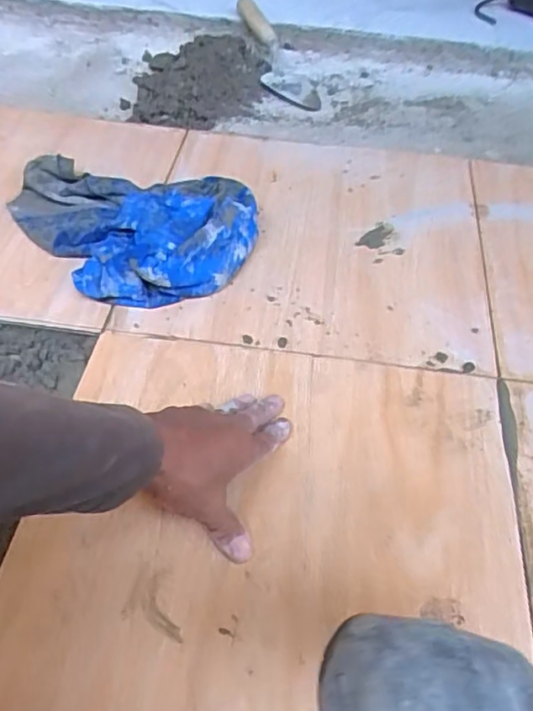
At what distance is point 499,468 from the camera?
1.735 ft

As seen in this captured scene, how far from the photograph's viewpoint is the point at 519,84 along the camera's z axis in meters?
1.068

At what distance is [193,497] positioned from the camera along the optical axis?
416 mm

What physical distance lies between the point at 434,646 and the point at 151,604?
26.4cm

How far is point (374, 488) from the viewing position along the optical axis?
52.1 centimetres

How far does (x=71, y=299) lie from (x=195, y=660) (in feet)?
1.266

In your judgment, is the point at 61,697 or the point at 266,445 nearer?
the point at 61,697

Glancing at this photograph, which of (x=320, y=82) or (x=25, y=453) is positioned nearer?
(x=25, y=453)

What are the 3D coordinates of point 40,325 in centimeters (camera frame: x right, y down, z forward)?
(-23.3, -3.1, 63.5)

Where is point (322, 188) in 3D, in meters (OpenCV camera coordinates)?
(0.073, -0.216, 0.791)

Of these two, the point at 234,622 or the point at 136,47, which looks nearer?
the point at 234,622

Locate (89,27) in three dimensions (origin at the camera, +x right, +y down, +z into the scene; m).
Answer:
(-0.327, -0.607, 1.141)

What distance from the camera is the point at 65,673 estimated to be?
16.38 inches

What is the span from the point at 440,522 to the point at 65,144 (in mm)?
689

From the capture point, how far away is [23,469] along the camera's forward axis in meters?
0.307

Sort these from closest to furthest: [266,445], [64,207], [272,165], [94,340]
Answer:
[266,445]
[94,340]
[64,207]
[272,165]

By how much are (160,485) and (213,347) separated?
23.7cm

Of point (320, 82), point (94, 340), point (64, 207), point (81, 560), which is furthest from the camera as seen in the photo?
point (320, 82)

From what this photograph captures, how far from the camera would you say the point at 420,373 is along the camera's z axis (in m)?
0.596

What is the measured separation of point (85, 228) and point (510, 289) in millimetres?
482

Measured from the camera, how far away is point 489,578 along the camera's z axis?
468 mm

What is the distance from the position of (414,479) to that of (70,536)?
28.6cm

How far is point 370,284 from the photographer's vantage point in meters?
0.676
